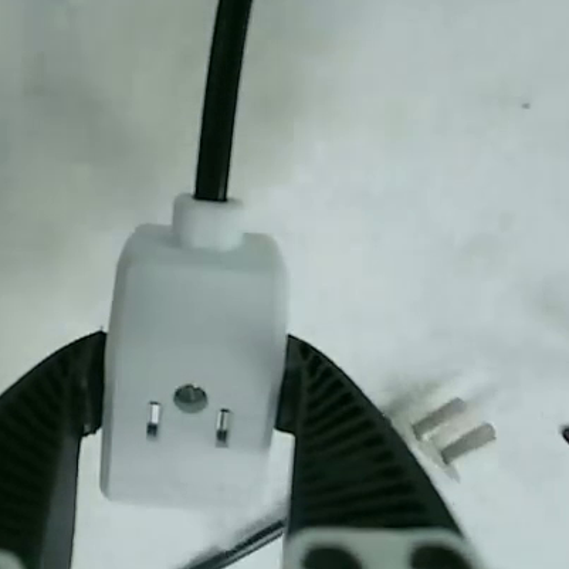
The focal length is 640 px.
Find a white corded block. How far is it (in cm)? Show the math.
Pixel: (197, 335)
Edges: (180, 505), (210, 203)
Span in the image = √((210 − 180)² + (505 − 203)²) = 303 px
Actual span ≈ 5.8 cm
Depth = focal length × actual span ÷ span in the image = 640 × 5.8 ÷ 303 = 12.3 cm
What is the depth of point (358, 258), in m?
0.17
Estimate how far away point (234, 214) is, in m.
0.12
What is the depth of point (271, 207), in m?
0.17
